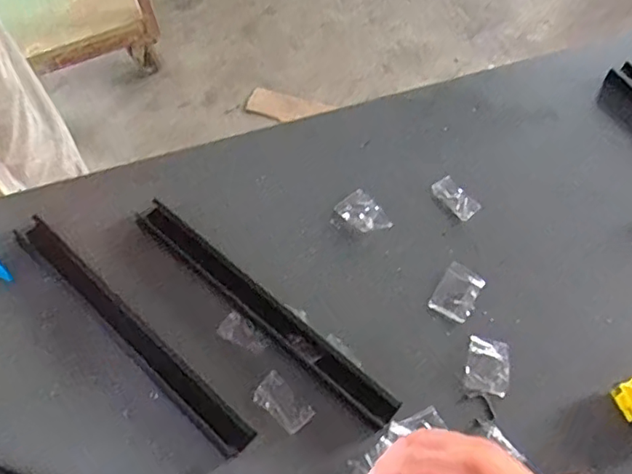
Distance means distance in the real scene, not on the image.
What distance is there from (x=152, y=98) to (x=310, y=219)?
130.8cm

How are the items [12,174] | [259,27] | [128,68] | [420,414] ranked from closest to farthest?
1. [420,414]
2. [12,174]
3. [128,68]
4. [259,27]

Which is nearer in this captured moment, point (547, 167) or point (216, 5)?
point (547, 167)

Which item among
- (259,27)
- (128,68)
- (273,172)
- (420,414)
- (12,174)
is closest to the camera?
(420,414)

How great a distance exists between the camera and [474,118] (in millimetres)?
817

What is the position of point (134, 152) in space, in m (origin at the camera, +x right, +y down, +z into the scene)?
(-0.596, -0.278, 1.790)

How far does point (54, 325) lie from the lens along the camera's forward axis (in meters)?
0.642

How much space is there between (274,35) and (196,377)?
1.670 m

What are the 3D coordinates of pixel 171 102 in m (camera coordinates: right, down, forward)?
(-0.489, -0.456, 1.846)

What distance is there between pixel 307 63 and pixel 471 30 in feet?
2.662

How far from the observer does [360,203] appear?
2.416ft

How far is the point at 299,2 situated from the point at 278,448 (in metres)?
1.871

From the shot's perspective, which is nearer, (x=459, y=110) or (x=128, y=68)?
(x=459, y=110)

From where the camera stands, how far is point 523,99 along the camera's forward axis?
2.646 ft

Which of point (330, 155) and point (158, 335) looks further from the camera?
point (330, 155)

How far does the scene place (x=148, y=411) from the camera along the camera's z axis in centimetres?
59.5

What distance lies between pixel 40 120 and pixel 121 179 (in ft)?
1.843

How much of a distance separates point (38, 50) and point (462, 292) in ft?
4.809

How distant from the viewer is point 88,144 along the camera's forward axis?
68.80 inches

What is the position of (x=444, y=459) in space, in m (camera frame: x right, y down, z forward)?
(0.082, 0.143, 0.350)

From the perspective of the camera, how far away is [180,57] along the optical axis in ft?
6.043

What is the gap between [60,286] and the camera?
66.0 centimetres

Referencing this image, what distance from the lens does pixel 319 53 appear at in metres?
2.014
